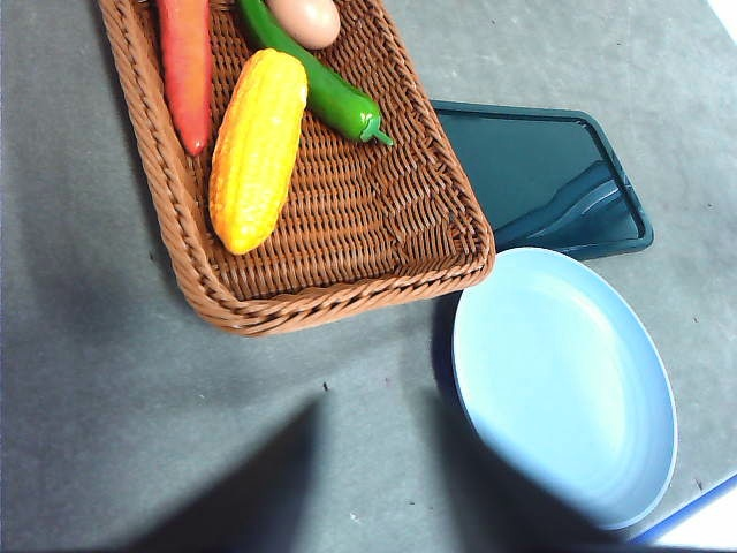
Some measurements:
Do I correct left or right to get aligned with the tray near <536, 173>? Hmm, right.
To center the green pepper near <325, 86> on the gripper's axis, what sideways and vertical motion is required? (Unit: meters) The in-plane displacement from the gripper axis to the green pepper near <325, 86> amounts to 0.037 m to the left and 0.067 m up.
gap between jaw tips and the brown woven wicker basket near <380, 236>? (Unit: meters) 0.251 m away.
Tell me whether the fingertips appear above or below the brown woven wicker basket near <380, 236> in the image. In the image, the fingertips are below the brown woven wicker basket near <380, 236>.
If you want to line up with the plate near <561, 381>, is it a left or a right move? Right, I think.
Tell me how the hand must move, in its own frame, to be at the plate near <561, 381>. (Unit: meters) In the end effector's frame, the offset from the fingertips to the plate near <561, 381> is 0.139 m to the right, 0.143 m down and 0.240 m forward.
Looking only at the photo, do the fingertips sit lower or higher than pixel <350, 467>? In the photo, the fingertips appear higher than pixel <350, 467>.
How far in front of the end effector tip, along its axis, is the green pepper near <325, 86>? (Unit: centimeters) I'd say 28.6 cm.
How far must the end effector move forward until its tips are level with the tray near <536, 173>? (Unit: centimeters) Estimated 39.1 cm.
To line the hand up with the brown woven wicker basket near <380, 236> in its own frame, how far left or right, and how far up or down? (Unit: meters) The sideways and vertical offset from the gripper's axis to the brown woven wicker basket near <380, 236> is 0.001 m to the right and 0.031 m down.
